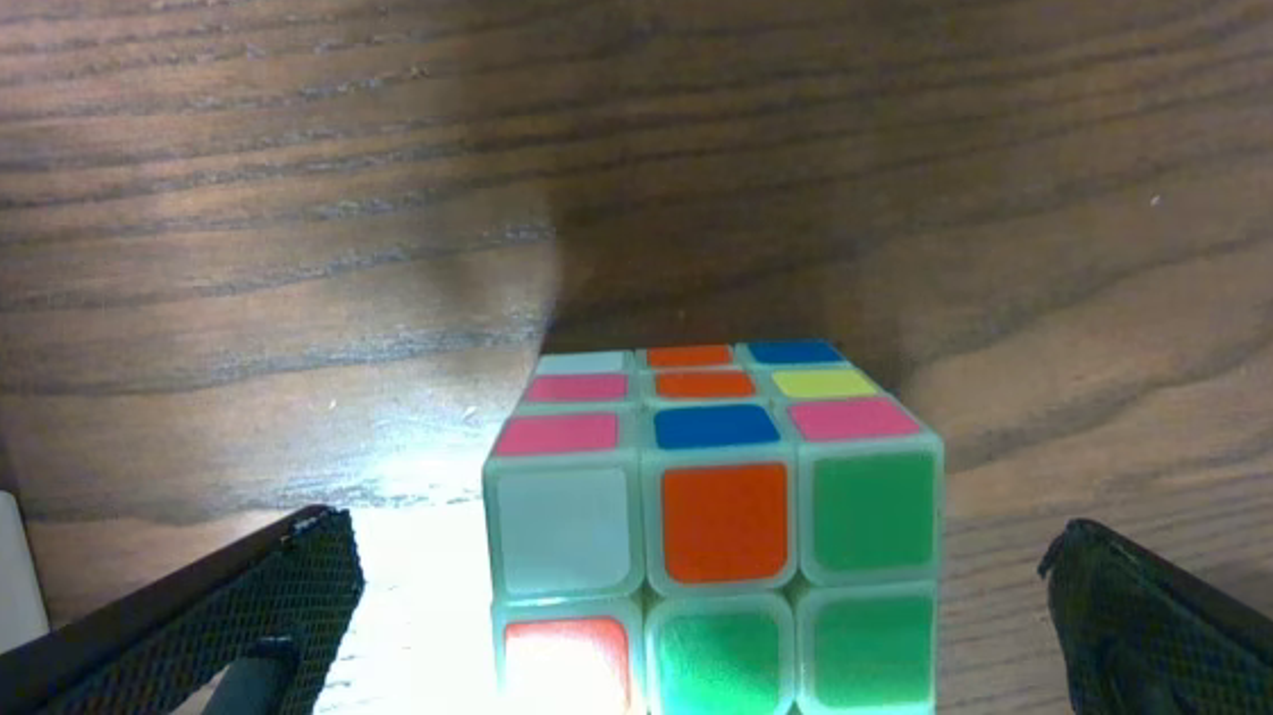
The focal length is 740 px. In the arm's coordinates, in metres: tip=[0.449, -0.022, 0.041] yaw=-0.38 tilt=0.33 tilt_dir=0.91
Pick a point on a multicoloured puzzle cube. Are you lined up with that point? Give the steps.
Multicoloured puzzle cube: pixel (713, 475)
Where the gripper would land: (693, 573)
Offset right in the picture ≈ 0.002 m
Offset up in the picture ≈ 0.015 m
Picture right, in the arm's axes = (cos(yaw), sin(yaw)) = (cos(-0.38), sin(-0.38)) = (0.929, -0.371)
Picture up, in the arm's axes = (-sin(yaw), cos(yaw)) = (0.371, 0.929)
Move = offset right × picture right + offset up × picture up = 0.002 × (0.929, -0.371) + 0.015 × (0.371, 0.929) = (0.007, 0.013) m
Goal = tip + move = (0.449, -0.022) + (0.007, 0.013) = (0.456, -0.009) m
Length of the move = √(0.007² + 0.013²) = 0.015 m
Lined up (within 0.02 m)? 0.015 < 0.02, so yes
